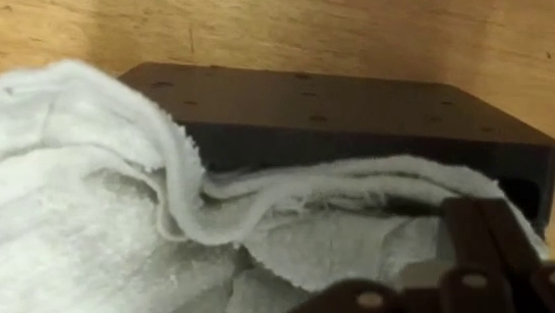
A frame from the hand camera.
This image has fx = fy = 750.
Which one is closer up, the spot at (464, 256) or the spot at (420, 105)?
That would be the spot at (464, 256).

What distance is the spot at (287, 76) from the camera at? (Unit: m) Roughly is fine.
Somewhere near 0.31 m.

What's the distance from my viewpoint to the spot at (288, 200)? (Unit: m) Roughly is fine.
Approximately 0.19 m.

Along the viewing direction, how far away is the spot at (466, 28)? (Unit: m) Roughly is fine.
Roughly 0.32 m.

How far into the scene is the spot at (442, 97), counting from the camera? (Unit: m) Roughly is fine.
The camera is 0.28 m from the spot at (442, 97).

Tell me how far into the scene the spot at (168, 80) sits, measured from the camera. (Unit: m) Roughly is fine.
That's 0.28 m.

Find the real distance, not the image one, between the spot at (168, 80) and the spot at (442, 97). (Unit: m) Roughly is fine.
roughly 0.10 m

need distance the spot at (420, 105) to the spot at (464, 256)
(Unit: m) Roughly is fine.
I'd say 0.13 m.

